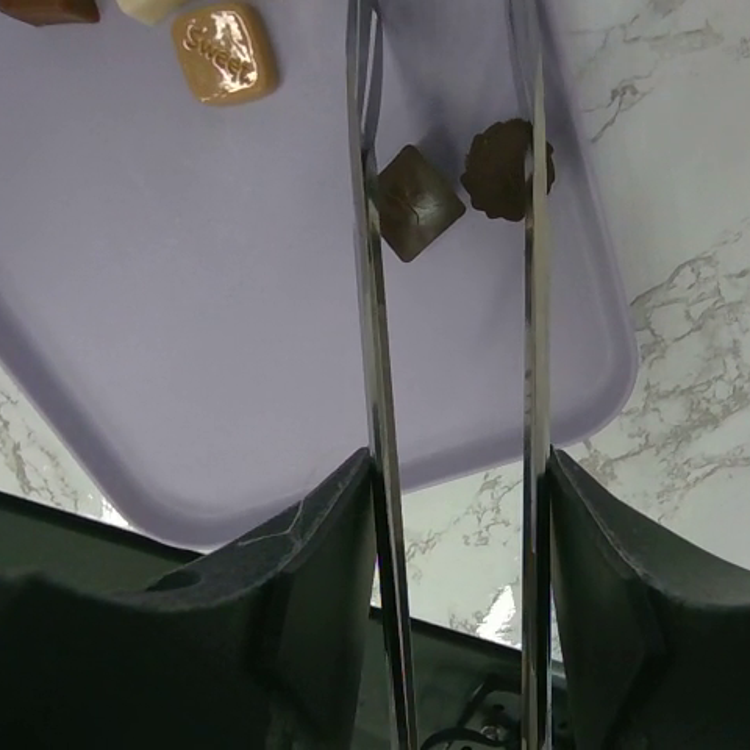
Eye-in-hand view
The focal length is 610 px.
The span of the round dark chocolate at <510, 164> along its longest direction is 0.028 m.
The real-world width of the round dark chocolate at <510, 164> is close to 0.018 m.
Going straight from the dark square chocolate at <416, 202> to the round dark chocolate at <510, 164> covers 0.031 m.
The estimated depth of the dark square chocolate at <416, 202> from the camera is 0.187 m.
